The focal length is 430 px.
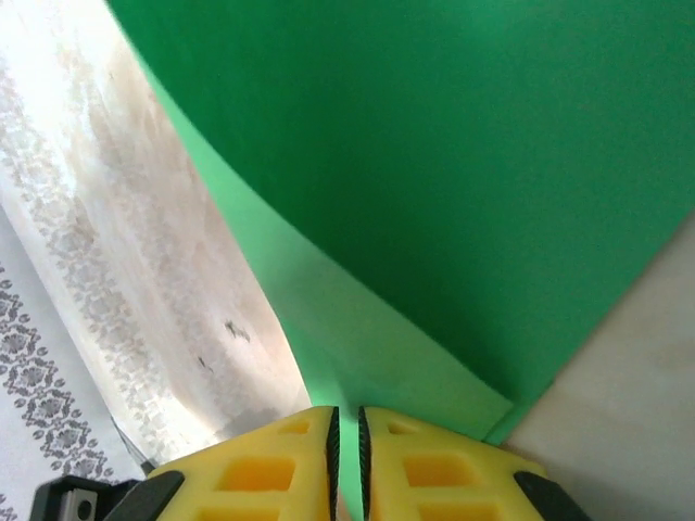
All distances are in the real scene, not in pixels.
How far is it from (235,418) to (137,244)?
87 mm

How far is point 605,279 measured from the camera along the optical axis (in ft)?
0.152

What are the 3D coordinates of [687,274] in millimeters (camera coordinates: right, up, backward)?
(35, -1, -43)

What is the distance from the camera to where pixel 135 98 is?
12.5 centimetres

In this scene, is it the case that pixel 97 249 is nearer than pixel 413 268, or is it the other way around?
pixel 413 268

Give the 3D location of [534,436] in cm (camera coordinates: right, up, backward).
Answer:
(3.0, -2.7, -6.7)

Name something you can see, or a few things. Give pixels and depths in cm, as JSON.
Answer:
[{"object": "folded paper", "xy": [456, 163], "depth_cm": 5.3}]

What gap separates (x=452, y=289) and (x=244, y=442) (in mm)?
44

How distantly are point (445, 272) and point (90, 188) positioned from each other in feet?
0.669

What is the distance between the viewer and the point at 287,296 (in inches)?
3.91

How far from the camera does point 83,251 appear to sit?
0.287 metres

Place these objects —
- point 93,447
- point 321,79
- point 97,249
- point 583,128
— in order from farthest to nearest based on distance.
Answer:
1. point 93,447
2. point 97,249
3. point 321,79
4. point 583,128

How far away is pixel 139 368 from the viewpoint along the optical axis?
31.3 cm

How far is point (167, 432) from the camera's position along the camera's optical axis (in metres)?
0.339

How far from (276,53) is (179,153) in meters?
0.060

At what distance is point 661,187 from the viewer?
0.130 ft

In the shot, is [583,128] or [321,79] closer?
[583,128]

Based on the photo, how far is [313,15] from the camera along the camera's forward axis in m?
0.062
